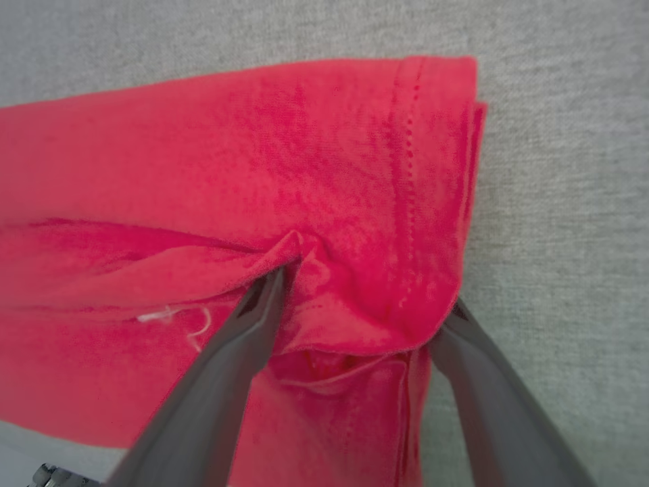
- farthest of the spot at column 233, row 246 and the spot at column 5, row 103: the spot at column 5, row 103
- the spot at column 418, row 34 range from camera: 3.5 inches
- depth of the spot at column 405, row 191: 3.2 inches
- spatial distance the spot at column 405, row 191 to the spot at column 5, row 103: 7.5 inches
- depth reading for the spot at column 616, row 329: 3.1 inches
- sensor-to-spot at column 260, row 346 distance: 3.3 inches
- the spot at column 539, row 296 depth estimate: 3.3 inches
